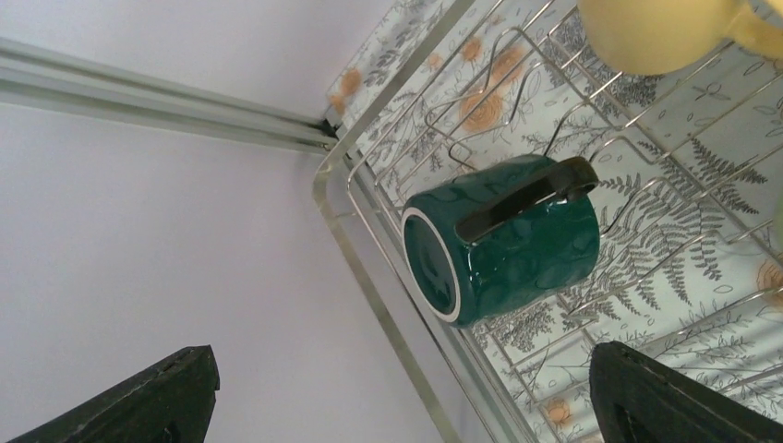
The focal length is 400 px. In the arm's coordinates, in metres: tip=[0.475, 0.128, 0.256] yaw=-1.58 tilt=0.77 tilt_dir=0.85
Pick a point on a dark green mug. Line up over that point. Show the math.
Dark green mug: pixel (501, 235)
Where the gripper would land: (578, 285)
Error right in the image ≈ -0.022 m
Error up in the image ≈ 0.030 m
Image right, in the arm's axes = (cos(yaw), sin(yaw)) = (cos(-1.58), sin(-1.58)) = (-0.009, -1.000)
Image up, in the arm's axes = (-sin(yaw), cos(yaw)) = (1.000, -0.009)
Move = error right × image right + error up × image up = -0.022 × (-0.009, -1.000) + 0.030 × (1.000, -0.009) = (0.030, 0.022) m
Goal = tip + move = (0.475, 0.128) + (0.030, 0.022) = (0.505, 0.150) m
Length of the move = √(0.030² + 0.022²) = 0.037 m
Already lined up (within 0.02 m)? 0.037 ≥ 0.02, so no
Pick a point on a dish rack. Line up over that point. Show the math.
Dish rack: pixel (675, 133)
Where the gripper would land: (578, 285)
Error right in the image ≈ 0.047 m
Error up in the image ≈ 0.095 m
Image right, in the arm's axes = (cos(yaw), sin(yaw)) = (cos(-1.58), sin(-1.58)) = (-0.009, -1.000)
Image up, in the arm's axes = (-sin(yaw), cos(yaw)) = (1.000, -0.009)
Move = error right × image right + error up × image up = 0.047 × (-0.009, -1.000) + 0.095 × (1.000, -0.009) = (0.095, -0.048) m
Goal = tip + move = (0.475, 0.128) + (0.095, -0.048) = (0.570, 0.080) m
Length of the move = √(0.095² + (-0.048)²) = 0.106 m
Already lined up (within 0.02 m)? 0.106 ≥ 0.02, so no
